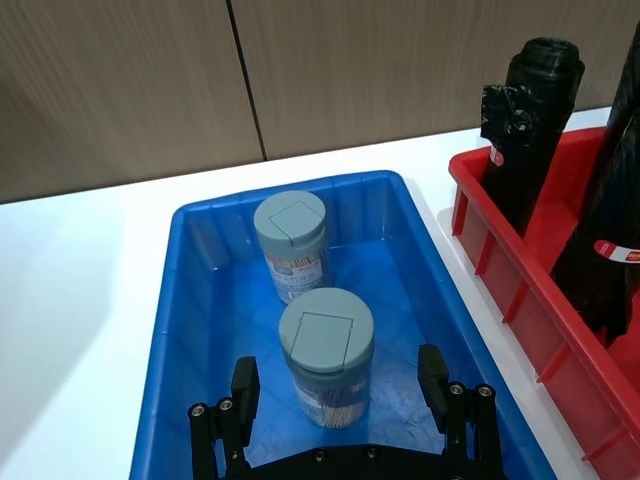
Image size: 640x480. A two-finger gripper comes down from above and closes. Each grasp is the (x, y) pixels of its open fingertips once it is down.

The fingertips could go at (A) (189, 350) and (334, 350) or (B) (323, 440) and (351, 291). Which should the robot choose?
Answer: B

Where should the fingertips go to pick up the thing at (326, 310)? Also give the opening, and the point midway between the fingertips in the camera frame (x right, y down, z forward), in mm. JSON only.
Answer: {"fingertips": [[266, 360], [392, 347]], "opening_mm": 70, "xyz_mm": [4, 66, 217]}

